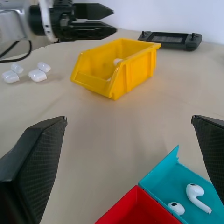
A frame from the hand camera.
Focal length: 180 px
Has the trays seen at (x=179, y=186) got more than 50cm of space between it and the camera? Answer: No
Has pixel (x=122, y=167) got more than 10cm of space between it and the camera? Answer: Yes
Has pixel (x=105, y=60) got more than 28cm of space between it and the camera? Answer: Yes
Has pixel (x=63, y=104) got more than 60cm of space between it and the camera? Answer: No
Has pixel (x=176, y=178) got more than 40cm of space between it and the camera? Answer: No
